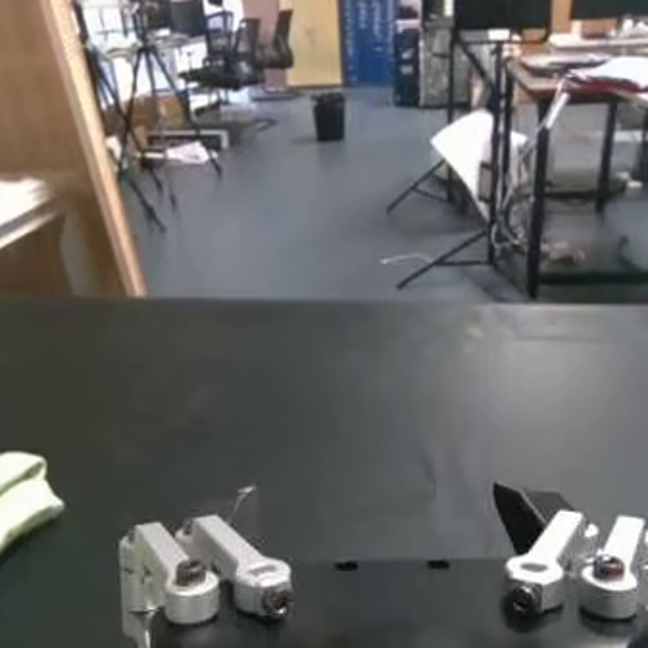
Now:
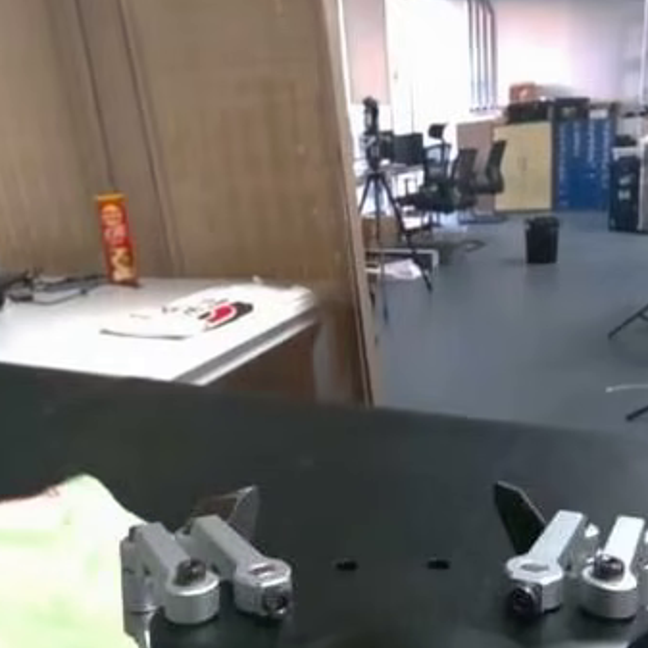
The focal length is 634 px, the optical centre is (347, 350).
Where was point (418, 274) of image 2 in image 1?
[206, 157]
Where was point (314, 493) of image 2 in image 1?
[0, 384]
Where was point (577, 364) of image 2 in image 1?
[358, 239]
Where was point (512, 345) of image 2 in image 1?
[298, 225]
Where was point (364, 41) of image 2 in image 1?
out of view
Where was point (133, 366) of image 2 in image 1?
out of view
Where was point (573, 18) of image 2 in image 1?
out of view
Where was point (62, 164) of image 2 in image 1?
out of view
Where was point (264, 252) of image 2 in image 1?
out of view
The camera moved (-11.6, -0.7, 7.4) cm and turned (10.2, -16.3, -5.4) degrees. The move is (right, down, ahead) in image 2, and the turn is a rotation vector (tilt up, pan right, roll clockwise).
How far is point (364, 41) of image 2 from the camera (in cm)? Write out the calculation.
Match in image 1: out of view, so can't triangulate
Depth by eye ~ 609.2 cm
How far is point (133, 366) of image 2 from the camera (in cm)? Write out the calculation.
Match in image 1: out of view, so can't triangulate
Depth by eye ~ 90.0 cm
